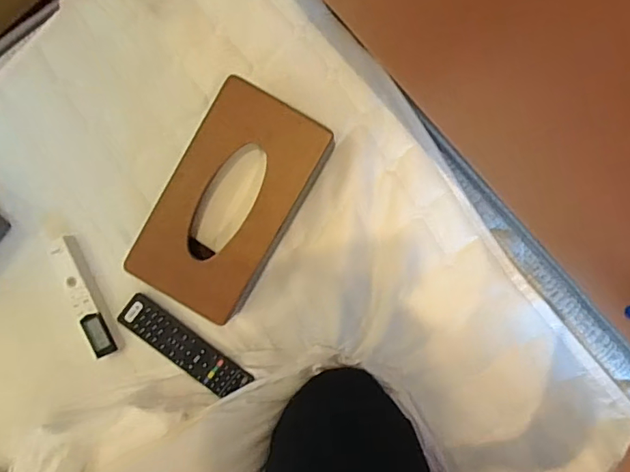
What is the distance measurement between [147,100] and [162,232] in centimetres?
17.4

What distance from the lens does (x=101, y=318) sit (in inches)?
24.08

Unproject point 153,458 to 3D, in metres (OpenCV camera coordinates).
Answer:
(-0.177, 0.244, 0.546)

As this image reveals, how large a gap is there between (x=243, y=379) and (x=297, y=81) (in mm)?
372

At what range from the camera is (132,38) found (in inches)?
23.75

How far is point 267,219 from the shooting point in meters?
0.545

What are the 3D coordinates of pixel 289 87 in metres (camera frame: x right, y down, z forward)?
(-0.030, -0.179, 0.594)

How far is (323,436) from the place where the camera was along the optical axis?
1.987ft

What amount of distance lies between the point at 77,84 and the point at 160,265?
0.831 feet

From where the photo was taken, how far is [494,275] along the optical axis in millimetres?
567

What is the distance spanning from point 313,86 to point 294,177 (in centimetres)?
12.9

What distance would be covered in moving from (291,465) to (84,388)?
0.271 metres

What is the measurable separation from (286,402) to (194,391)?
114 mm

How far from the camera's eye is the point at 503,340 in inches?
22.76

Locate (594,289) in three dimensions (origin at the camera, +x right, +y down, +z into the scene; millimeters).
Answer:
(298, 57, 512)

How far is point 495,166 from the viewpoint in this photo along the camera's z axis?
1.796 ft

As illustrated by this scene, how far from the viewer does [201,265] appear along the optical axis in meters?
0.546

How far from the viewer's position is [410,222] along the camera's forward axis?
587mm
